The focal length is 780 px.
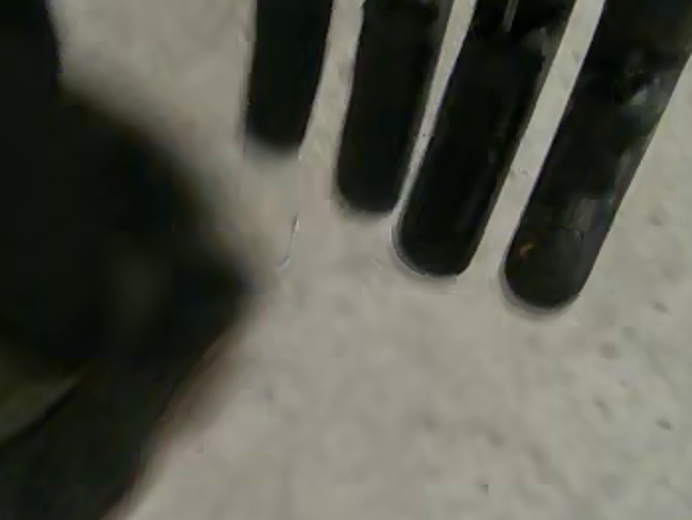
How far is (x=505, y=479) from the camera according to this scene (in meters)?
0.450

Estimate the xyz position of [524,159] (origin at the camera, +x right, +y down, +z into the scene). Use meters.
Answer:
(0.107, -0.060, 0.482)

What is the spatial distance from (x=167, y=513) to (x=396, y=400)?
0.154 metres

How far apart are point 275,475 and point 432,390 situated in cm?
10.6

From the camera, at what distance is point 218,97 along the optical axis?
0.496 meters

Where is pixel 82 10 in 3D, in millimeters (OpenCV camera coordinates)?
(-173, -162, 510)

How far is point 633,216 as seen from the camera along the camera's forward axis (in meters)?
0.472

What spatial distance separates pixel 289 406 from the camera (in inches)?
18.21

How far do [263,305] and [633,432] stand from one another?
22.7 centimetres

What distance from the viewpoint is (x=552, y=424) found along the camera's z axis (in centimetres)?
45.4

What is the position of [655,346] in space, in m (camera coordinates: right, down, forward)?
(0.178, 0.051, 0.459)

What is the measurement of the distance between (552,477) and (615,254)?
13.6 centimetres

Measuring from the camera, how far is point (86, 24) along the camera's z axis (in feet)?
1.667

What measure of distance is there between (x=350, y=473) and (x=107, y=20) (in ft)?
1.073

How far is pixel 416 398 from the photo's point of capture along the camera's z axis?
460 mm

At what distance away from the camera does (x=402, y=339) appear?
466 mm

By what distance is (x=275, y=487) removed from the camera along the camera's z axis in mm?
455

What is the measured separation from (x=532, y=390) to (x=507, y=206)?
111mm
